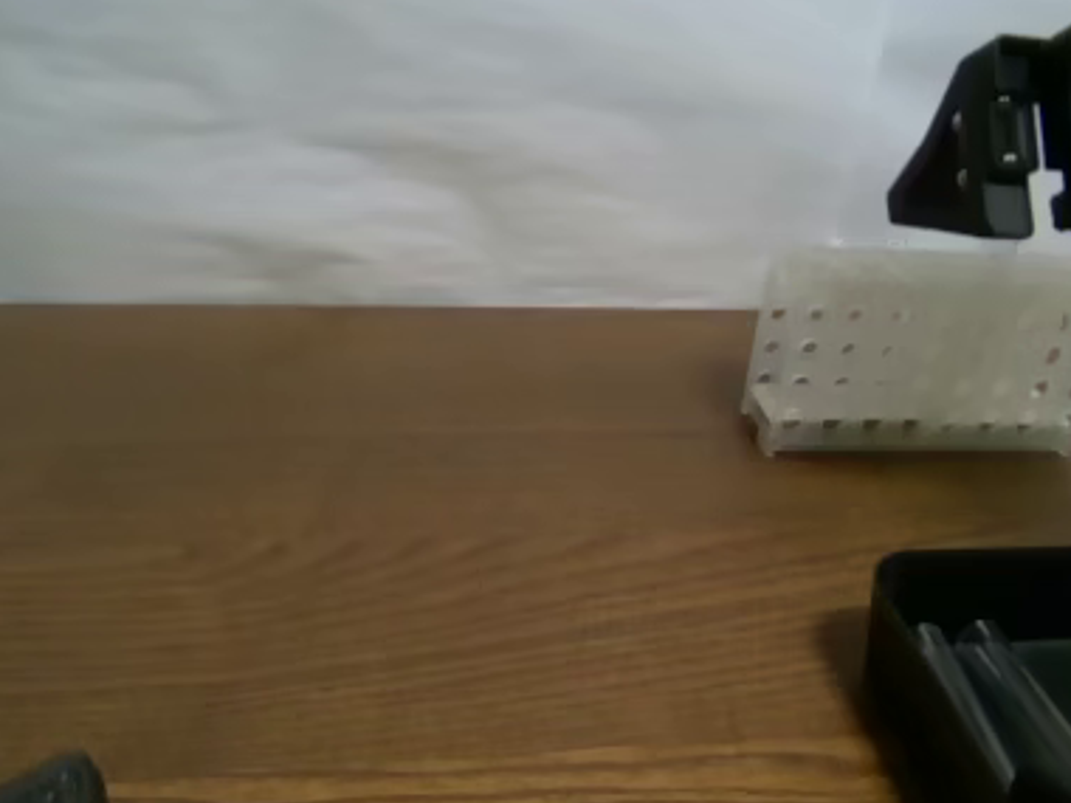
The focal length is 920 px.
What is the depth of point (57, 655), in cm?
32.9
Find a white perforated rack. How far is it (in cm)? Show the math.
Location: (925, 347)
Opposite edges: (937, 252), (937, 449)
Apparent size = 449 - 252 = 197 px
Actual size ≈ 10.5 cm
Distance = focal length * actual size / apparent size = 920 * 10.5 / 197 = 49.0 cm
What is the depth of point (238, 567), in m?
0.377
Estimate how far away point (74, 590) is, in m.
0.359
